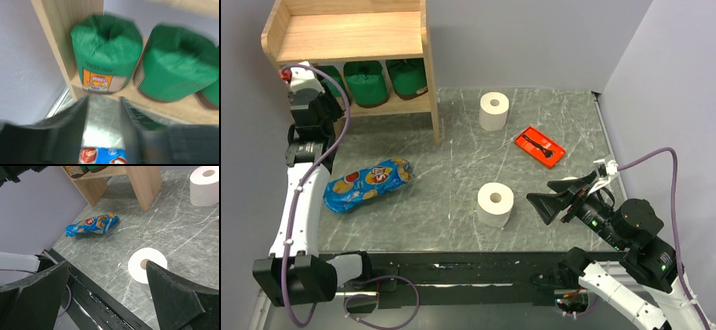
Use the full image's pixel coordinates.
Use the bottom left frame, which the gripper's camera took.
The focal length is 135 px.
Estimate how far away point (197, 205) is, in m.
0.52
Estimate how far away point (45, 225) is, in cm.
81.2
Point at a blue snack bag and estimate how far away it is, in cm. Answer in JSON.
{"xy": [92, 224], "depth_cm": 62.3}
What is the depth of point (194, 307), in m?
0.06
